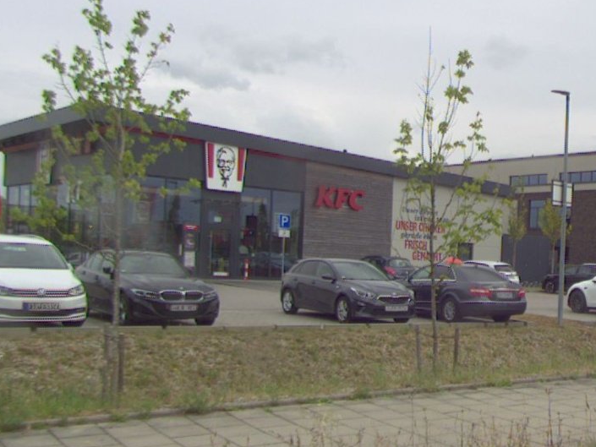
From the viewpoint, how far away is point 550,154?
63.5 m

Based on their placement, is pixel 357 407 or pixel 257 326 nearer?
pixel 357 407

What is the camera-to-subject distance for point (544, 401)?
26.2ft

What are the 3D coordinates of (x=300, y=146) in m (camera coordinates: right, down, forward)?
(0.26, -3.42, 40.10)

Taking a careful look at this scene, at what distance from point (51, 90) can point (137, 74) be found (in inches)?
41.4

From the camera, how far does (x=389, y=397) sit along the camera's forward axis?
818cm

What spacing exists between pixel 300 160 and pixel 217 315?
21.1 meters

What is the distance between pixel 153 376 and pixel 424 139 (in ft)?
19.2

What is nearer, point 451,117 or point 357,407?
point 357,407

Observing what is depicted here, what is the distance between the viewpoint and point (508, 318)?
69.4ft

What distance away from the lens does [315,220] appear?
134 feet

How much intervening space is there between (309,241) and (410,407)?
1297 inches

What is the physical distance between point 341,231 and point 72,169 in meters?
30.7

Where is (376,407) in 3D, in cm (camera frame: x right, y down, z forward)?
(72, 163, 767)

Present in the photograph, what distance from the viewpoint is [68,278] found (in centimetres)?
1623

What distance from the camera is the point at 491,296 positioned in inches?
774

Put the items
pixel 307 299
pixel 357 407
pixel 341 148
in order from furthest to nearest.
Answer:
pixel 341 148 → pixel 307 299 → pixel 357 407

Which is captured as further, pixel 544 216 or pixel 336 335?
pixel 544 216

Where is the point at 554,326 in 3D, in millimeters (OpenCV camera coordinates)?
(6354, 2446, 20044)

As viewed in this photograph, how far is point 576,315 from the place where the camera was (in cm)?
2340

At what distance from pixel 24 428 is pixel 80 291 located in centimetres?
967

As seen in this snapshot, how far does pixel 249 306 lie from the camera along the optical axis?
75.6 ft

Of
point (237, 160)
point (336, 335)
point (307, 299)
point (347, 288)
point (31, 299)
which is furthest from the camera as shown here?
point (237, 160)
